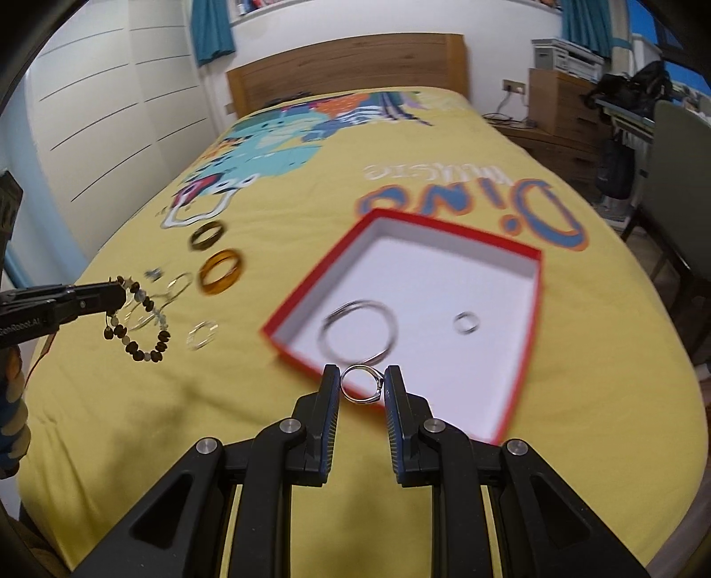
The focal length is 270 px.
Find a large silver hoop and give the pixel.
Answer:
(357,329)

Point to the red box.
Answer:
(531, 311)

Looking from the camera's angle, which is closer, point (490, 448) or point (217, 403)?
point (490, 448)

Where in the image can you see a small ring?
(466, 321)

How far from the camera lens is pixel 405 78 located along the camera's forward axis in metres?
1.244

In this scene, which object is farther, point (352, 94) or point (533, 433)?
point (352, 94)

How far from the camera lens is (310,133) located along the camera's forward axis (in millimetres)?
868

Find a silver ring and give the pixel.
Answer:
(362, 386)

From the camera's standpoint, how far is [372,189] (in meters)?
0.428

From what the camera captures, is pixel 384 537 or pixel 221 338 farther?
pixel 221 338

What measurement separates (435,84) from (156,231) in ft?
5.481

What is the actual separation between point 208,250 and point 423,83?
1.651 metres

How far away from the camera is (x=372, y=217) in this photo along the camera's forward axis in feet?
1.059

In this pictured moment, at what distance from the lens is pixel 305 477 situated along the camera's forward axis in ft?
0.210

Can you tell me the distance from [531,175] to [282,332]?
0.551 metres

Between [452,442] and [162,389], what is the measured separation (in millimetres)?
295

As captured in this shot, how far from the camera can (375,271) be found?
30.0 centimetres

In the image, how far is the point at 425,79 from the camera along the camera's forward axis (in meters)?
1.228

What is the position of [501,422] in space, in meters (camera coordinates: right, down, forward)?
(0.093, 0.078, 0.152)

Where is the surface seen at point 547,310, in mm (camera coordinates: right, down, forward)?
(185, 7, 227)

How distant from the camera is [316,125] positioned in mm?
970
